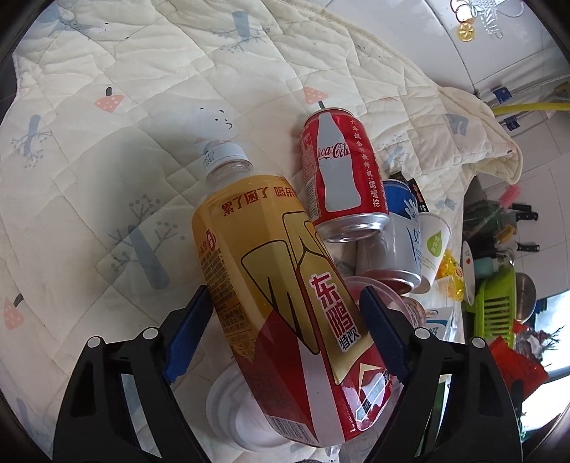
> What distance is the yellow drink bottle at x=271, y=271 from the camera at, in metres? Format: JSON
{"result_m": 0.089}
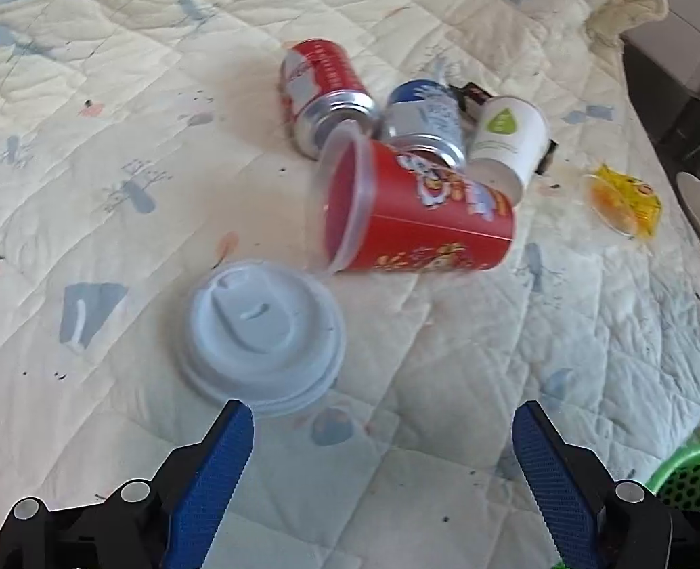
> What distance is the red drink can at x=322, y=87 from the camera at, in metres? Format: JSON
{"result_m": 0.272}
